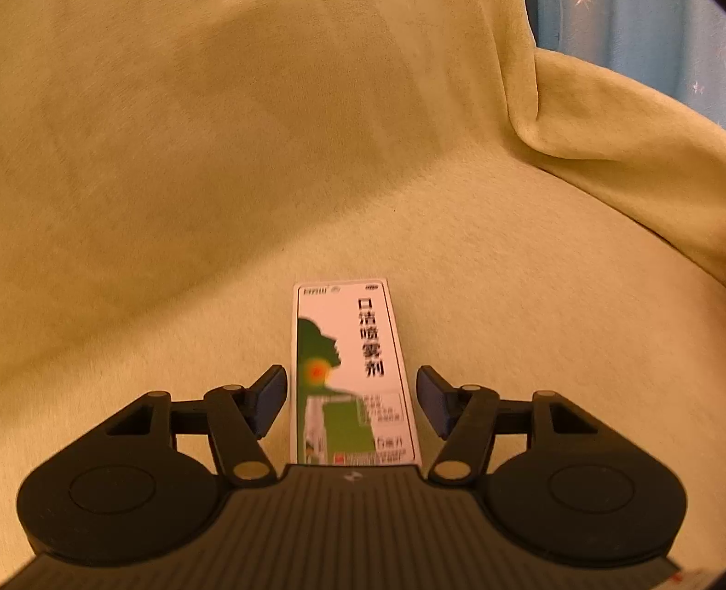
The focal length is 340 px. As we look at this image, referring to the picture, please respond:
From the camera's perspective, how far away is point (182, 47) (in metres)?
0.13

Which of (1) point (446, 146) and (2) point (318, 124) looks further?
(1) point (446, 146)

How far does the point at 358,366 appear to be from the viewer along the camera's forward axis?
14.2 cm

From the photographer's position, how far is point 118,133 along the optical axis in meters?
0.14

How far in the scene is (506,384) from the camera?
0.18 m

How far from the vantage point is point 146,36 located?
0.376ft

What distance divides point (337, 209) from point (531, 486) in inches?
10.30

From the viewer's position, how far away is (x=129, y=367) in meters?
0.18

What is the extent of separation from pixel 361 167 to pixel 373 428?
235 millimetres

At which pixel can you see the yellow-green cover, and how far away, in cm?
(270, 156), 22.0 cm

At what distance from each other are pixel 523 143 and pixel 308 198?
33.0cm

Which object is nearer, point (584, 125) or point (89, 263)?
point (89, 263)

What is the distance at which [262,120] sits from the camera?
199mm

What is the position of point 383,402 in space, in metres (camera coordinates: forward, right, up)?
(0.131, 0.008, -0.042)

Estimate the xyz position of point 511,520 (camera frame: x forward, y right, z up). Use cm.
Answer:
(4.5, 2.6, -3.8)

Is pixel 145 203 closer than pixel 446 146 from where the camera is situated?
Yes

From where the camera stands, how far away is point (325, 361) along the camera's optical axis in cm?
14.4

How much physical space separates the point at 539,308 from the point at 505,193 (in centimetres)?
16.4

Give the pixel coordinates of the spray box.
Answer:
[350,373]
